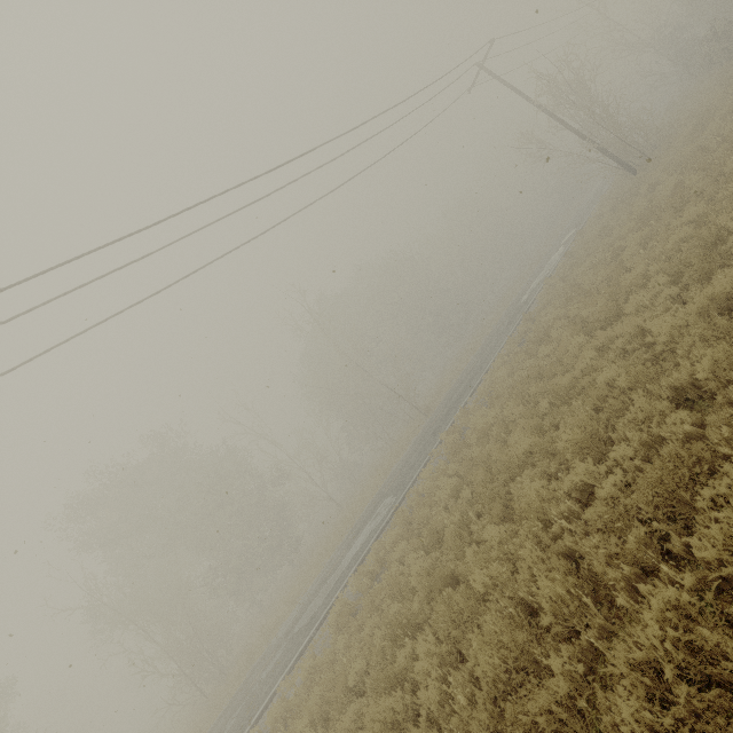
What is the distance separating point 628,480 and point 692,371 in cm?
199

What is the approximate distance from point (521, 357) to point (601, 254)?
5.91 metres

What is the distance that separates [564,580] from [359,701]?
5353 mm

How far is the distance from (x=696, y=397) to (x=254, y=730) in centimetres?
1521

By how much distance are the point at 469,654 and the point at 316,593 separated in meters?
13.3

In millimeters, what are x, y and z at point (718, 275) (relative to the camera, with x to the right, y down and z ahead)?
(6306, -1630, 6562)

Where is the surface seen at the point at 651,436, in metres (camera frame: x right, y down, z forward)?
(4.27, 1.06, 5.50)

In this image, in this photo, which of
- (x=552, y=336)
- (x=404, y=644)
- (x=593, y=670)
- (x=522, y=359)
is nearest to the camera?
(x=593, y=670)

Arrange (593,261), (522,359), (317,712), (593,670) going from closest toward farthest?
(593,670) < (317,712) < (522,359) < (593,261)

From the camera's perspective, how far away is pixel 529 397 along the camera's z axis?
11.1m

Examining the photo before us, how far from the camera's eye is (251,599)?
29.0 metres

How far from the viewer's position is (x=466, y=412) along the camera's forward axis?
649 inches

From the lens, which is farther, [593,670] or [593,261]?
[593,261]

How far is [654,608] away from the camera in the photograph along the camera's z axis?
3316mm

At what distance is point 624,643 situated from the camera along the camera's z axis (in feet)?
13.1

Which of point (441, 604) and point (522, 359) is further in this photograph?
point (522, 359)

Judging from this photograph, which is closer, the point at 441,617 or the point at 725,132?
the point at 441,617

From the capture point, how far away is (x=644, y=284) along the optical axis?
9.43 m

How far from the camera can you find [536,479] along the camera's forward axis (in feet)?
23.2
